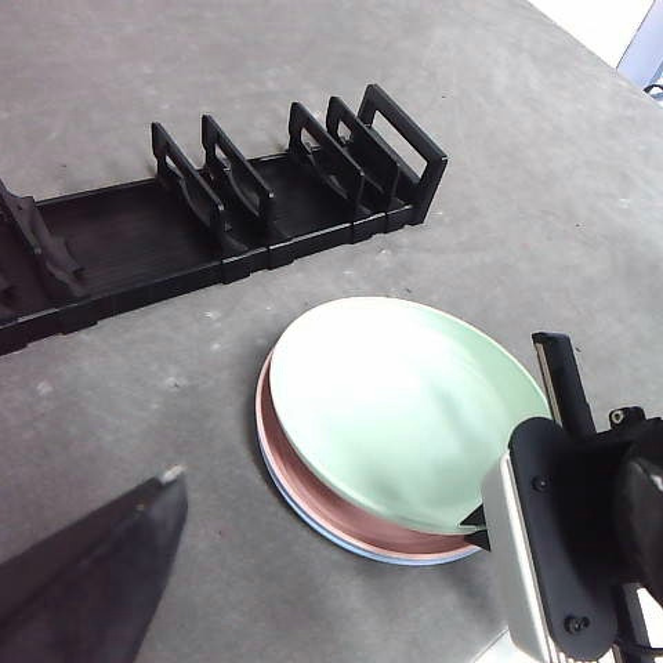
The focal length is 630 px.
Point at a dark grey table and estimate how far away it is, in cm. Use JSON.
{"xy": [619, 207], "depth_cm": 75.9}
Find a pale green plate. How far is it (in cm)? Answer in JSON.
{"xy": [398, 401], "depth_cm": 45.4}
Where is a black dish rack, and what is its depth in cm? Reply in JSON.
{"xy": [192, 235], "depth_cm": 52.4}
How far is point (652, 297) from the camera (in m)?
0.667
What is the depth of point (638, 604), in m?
0.223
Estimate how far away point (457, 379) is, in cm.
47.9
